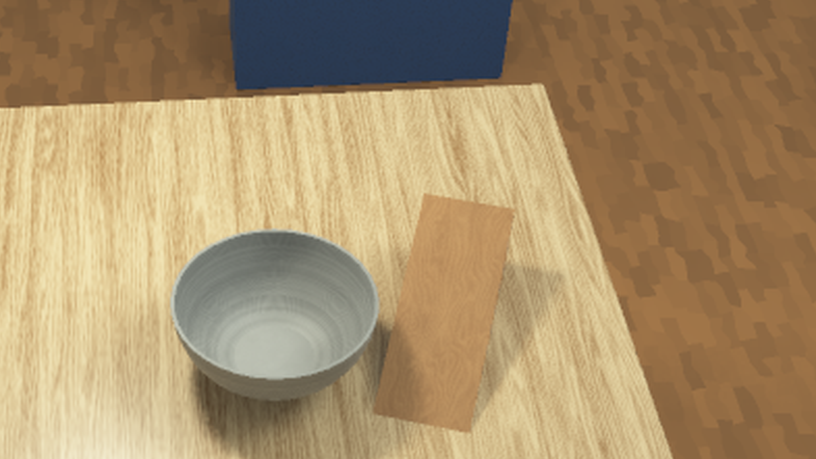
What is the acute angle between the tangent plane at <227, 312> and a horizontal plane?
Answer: 43°
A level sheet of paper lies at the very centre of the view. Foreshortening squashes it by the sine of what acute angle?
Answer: 43°
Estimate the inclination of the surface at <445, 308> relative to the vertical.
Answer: 72°
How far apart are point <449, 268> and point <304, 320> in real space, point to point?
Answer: 13 centimeters
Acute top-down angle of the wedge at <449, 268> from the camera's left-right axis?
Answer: 79°
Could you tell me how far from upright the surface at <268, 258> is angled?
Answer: 22°
